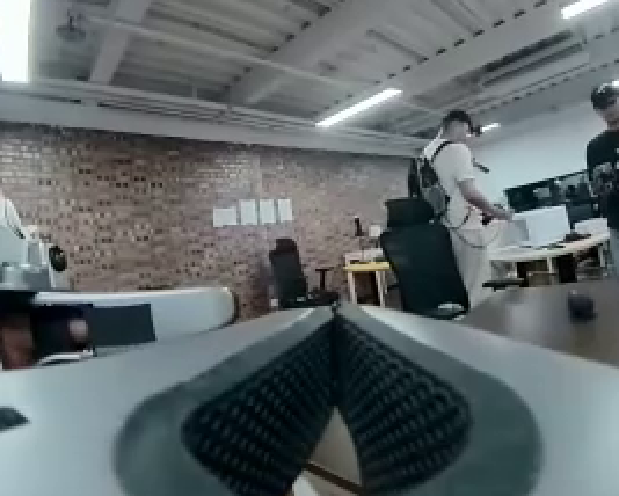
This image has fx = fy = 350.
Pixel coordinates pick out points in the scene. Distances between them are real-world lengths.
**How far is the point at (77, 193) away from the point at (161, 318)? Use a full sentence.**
The vector from the point at (77, 193) to the point at (161, 318) has a length of 359.3 cm.

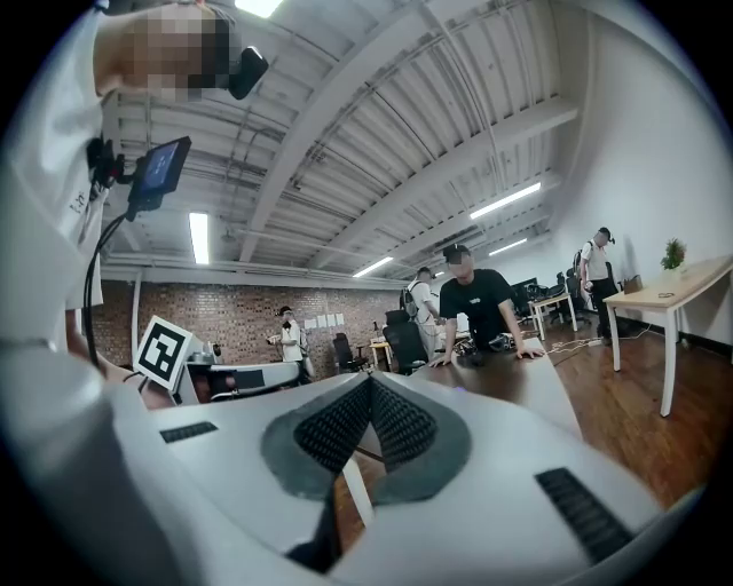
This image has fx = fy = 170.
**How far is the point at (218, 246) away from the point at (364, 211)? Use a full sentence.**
The vector from the point at (218, 246) to the point at (364, 211) has a length of 276.5 cm.

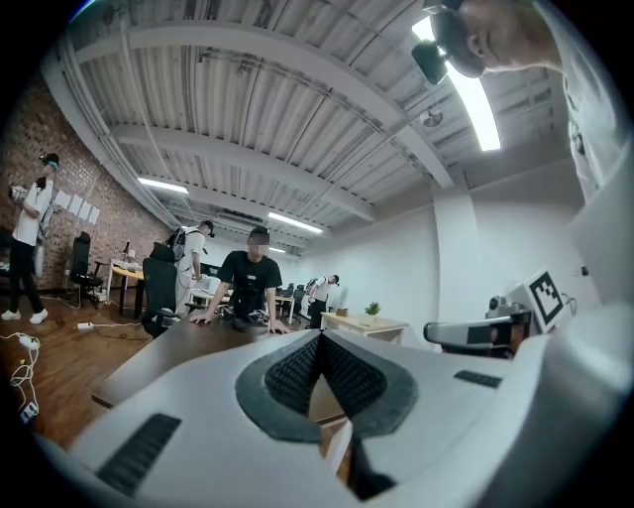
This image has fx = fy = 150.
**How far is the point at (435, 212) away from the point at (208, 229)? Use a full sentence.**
The vector from the point at (435, 212) to the point at (208, 229) has a length of 315.5 cm.

